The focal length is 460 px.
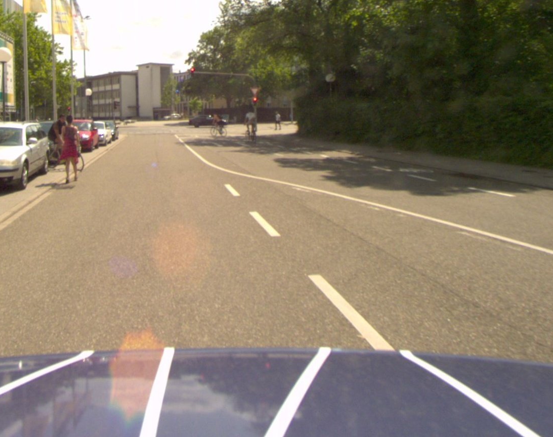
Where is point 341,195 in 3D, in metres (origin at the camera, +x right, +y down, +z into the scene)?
(1.18, -0.51, 9.93)

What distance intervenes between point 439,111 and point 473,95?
2332 mm

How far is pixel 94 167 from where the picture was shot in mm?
14845

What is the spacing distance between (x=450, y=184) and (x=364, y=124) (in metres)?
11.4

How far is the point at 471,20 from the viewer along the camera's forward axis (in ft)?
61.0

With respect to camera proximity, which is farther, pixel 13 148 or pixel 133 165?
pixel 133 165

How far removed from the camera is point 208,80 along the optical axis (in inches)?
2685

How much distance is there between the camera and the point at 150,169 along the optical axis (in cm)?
1397

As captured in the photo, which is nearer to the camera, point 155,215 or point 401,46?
point 155,215

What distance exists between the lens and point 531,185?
11490mm

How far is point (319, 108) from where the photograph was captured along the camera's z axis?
28.1 meters

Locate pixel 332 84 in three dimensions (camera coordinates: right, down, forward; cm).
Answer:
(333, -851, 2978)

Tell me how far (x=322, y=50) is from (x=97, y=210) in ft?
71.4

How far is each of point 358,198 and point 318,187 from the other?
1.29 m

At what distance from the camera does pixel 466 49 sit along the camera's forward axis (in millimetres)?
17047

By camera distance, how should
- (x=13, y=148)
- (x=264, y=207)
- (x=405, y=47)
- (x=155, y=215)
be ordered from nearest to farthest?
(x=155, y=215)
(x=264, y=207)
(x=13, y=148)
(x=405, y=47)

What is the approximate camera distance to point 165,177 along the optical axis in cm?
1219

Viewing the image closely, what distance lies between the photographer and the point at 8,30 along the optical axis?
3302cm

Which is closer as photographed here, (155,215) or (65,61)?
(155,215)

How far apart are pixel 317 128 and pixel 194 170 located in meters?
16.6

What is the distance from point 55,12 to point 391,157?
1712cm

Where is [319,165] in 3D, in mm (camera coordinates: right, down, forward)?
(1207, -1707, 15294)

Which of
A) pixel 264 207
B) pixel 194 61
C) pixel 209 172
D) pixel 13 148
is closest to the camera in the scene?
pixel 264 207
